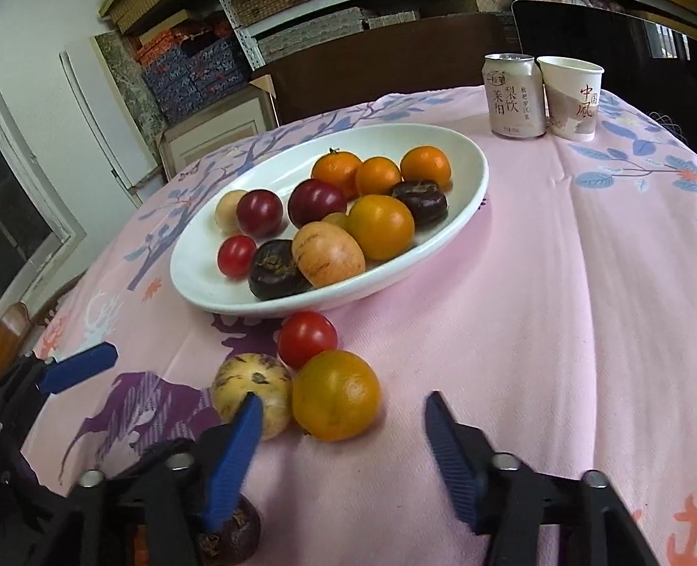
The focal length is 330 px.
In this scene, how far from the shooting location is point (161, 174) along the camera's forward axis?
1365 mm

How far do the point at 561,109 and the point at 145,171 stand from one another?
160.5cm

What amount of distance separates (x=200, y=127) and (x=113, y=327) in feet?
3.940

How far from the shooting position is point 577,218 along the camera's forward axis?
0.181 m

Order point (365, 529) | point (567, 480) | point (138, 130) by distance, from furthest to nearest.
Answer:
point (138, 130) → point (365, 529) → point (567, 480)

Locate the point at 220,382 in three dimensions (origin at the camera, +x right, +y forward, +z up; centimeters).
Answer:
(-5.6, 13.0, -4.3)

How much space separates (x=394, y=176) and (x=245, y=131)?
3.720ft

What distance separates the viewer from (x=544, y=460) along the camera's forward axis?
0.096 m

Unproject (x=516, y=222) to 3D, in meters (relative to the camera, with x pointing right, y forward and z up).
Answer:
(0.114, 0.199, 0.043)

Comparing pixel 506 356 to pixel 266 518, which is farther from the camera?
pixel 506 356

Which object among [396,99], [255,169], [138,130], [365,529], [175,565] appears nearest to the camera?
[175,565]

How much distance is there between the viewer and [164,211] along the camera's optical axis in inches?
18.46

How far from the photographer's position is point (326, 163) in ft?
0.825

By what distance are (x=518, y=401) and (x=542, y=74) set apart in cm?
31.9

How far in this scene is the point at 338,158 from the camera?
0.251 metres

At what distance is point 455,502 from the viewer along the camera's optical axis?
0.069 metres

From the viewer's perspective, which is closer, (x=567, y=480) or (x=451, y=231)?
(x=567, y=480)

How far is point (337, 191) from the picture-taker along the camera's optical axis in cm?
22.0

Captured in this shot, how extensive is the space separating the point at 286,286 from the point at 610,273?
0.191 m

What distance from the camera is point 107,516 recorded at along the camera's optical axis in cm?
4.7

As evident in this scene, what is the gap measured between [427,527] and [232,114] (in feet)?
4.448

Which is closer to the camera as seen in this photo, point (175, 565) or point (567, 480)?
point (175, 565)

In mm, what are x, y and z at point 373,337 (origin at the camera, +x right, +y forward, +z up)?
(13, 169, -29)
